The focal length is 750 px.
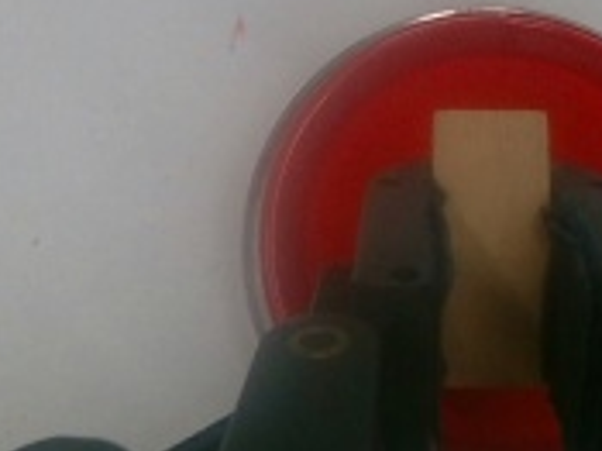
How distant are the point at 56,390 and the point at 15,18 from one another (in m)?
0.066

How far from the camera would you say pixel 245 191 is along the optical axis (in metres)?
0.132

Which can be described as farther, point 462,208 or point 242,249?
point 242,249

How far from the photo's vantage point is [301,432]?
0.205ft

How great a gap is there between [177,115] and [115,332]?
3.8 cm

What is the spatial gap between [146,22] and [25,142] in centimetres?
3.0

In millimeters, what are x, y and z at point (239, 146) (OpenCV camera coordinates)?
(-10, -14, 134)

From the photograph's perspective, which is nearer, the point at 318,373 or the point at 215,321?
the point at 318,373

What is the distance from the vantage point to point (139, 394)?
12.7cm

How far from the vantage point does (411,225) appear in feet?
0.286

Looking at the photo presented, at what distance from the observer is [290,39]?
138 mm

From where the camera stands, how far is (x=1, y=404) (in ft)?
0.421

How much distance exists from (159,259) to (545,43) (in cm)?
7.4

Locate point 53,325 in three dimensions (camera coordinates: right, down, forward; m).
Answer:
(-0.039, 0.016, 0.130)

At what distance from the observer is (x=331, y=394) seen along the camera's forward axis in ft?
0.219

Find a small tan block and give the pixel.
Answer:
(490, 197)

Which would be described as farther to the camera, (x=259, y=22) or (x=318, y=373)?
(x=259, y=22)

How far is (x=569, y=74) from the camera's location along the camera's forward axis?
120mm
